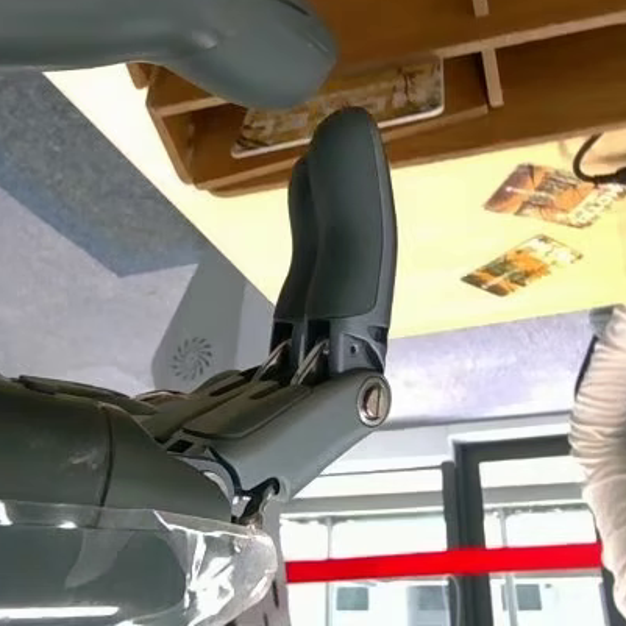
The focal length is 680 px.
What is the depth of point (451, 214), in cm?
46.5
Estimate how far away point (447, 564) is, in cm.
144.0
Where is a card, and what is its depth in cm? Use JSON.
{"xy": [537, 255], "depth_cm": 50.9}
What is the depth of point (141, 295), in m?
2.352
